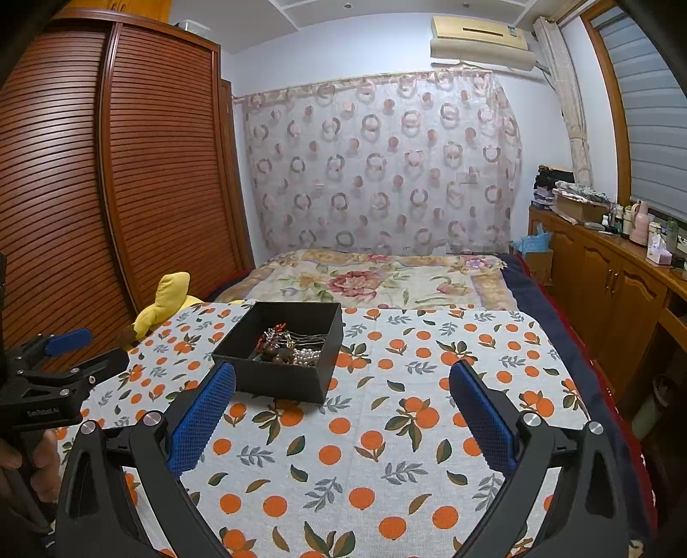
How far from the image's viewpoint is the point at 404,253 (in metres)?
2.173

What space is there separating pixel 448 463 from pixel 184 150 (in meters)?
1.343

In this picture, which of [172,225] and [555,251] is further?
[555,251]

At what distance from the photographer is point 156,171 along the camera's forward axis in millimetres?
783

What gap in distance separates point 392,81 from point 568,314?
2.096 metres

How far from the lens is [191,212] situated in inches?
40.43

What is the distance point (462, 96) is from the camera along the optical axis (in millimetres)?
1488

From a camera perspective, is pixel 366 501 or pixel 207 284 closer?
pixel 366 501

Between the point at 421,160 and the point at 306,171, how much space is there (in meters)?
0.935

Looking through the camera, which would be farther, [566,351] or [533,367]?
[566,351]

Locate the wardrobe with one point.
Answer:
(107, 172)

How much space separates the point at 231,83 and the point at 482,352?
2.809m

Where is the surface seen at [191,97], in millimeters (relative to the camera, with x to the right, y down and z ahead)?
(-723, -924, 862)

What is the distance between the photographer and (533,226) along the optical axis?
168.6 centimetres

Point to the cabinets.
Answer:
(618,296)

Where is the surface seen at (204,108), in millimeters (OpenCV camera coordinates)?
(-696, -916, 966)

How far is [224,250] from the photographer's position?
129.0cm

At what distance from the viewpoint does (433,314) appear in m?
0.404

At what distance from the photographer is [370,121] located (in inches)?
69.69
